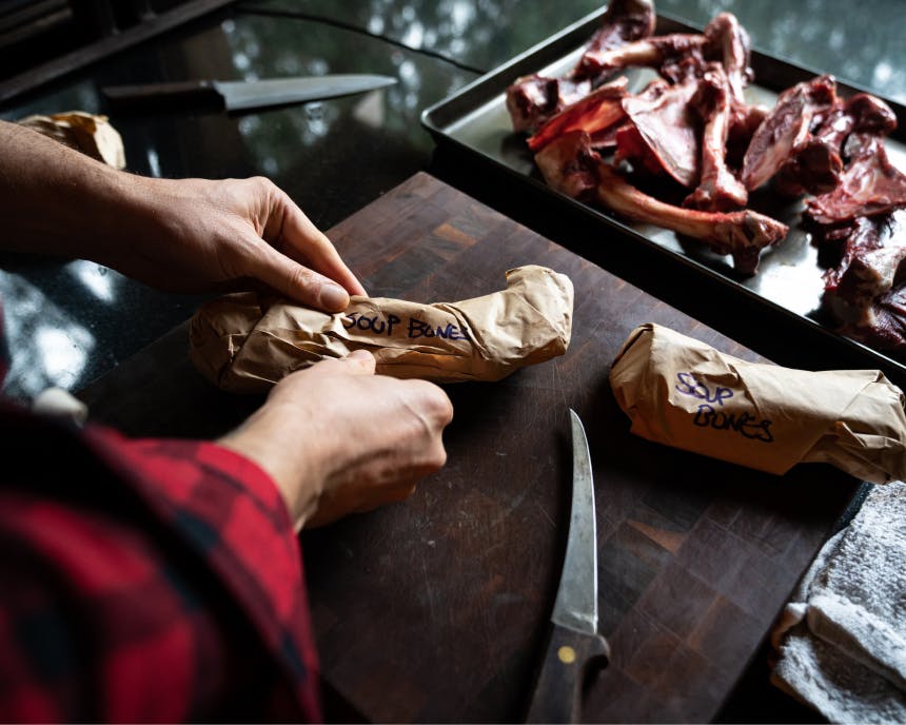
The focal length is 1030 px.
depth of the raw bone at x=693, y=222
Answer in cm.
Approx. 102.1 cm.
